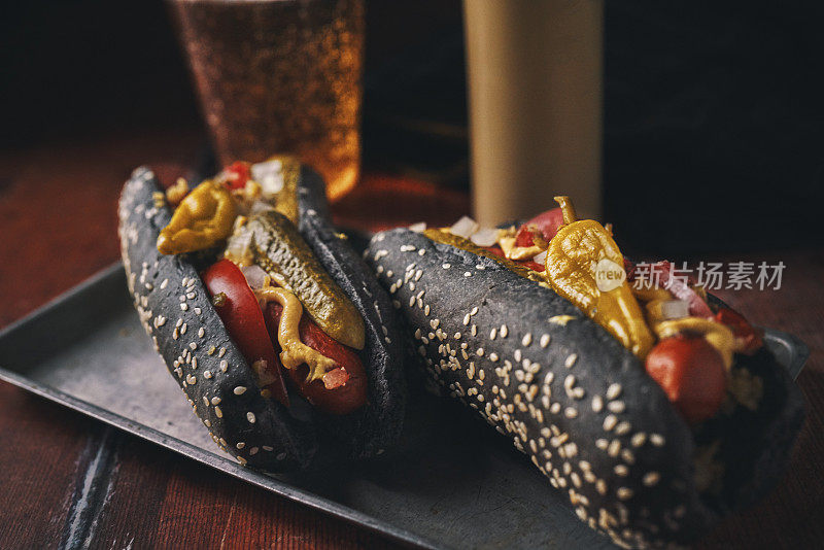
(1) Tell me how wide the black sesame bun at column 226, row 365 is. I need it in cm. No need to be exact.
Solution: 8 centimetres
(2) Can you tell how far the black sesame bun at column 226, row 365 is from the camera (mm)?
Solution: 359 millimetres
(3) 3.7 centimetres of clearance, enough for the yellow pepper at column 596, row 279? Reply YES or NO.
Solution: YES
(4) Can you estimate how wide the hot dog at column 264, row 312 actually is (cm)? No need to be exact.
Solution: 7 centimetres
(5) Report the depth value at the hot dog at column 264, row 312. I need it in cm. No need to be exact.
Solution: 38 centimetres
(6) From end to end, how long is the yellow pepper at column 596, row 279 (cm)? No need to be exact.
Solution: 6 centimetres
